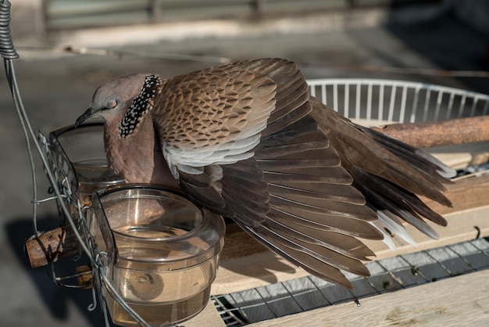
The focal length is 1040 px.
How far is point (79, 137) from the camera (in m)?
0.777
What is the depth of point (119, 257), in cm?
62.8
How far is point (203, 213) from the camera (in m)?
0.691
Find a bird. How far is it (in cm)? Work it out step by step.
Location: (272, 161)
Edges: (94, 95), (444, 224)
Apparent size = sqrt((444 - 94)**2 + (224 - 95)**2) = 373 px
Real size ~ 26.5 cm
Depth = focal length * real size / apparent size = 1040 * 26.5 / 373 = 73.9 cm
